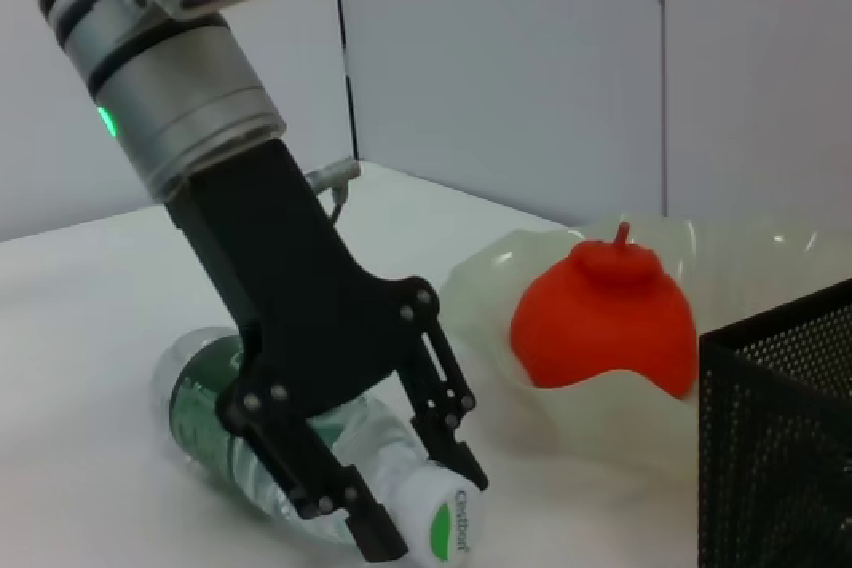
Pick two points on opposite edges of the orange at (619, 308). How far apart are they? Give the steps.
True span ≈ 7.8 cm
Opposite edges: (521, 300), (691, 314)
Span in pixels = √((691 − 521)² + (314 − 300)²) = 171 px
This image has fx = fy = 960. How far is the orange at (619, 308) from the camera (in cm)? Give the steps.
Distance = focal length × true span ÷ span in pixels = 960 × 7.8 ÷ 171 = 43.8 cm
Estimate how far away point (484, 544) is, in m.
0.37
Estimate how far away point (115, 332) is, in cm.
61.2
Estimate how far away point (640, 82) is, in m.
0.63
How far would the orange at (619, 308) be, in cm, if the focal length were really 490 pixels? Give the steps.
Distance = focal length × true span ÷ span in pixels = 490 × 7.8 ÷ 171 = 22.4 cm
